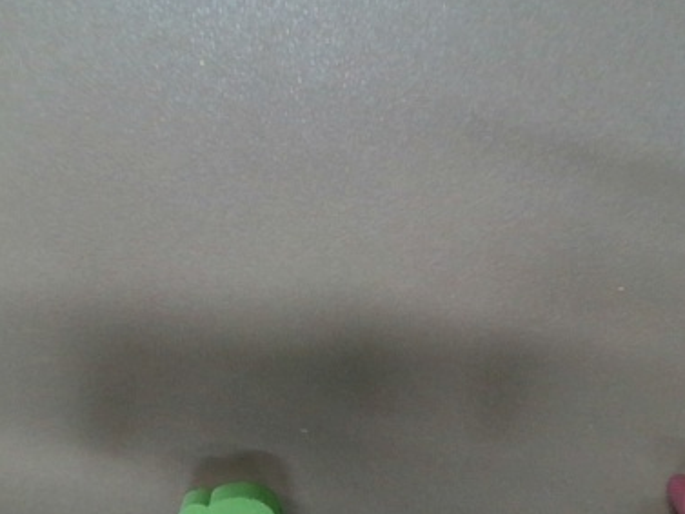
(1) distance from the spot at pixel (71, 505) to the spot at pixel (591, 222), in cm?
Solution: about 13.9 cm
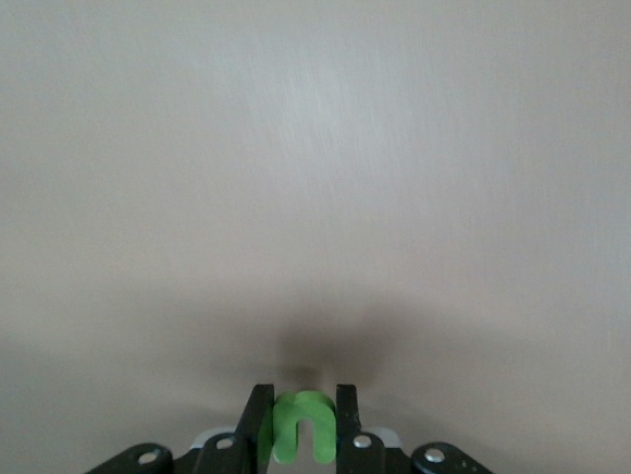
(2) distance from the spot at pixel (203, 241) to the spot at pixel (379, 219), in cm?
Solution: about 6.9 cm
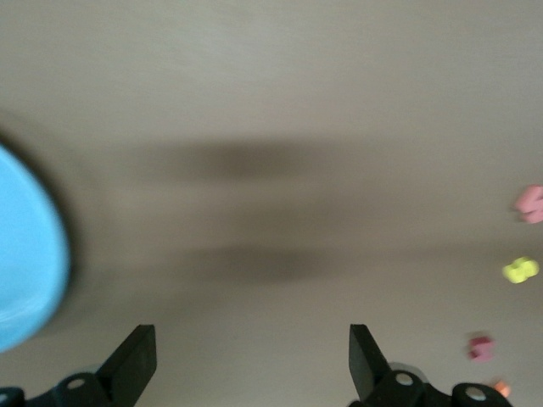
(3) distance from the spot at pixel (448, 190) to the spot at pixel (473, 82), in cm?
Solution: about 8.7 cm
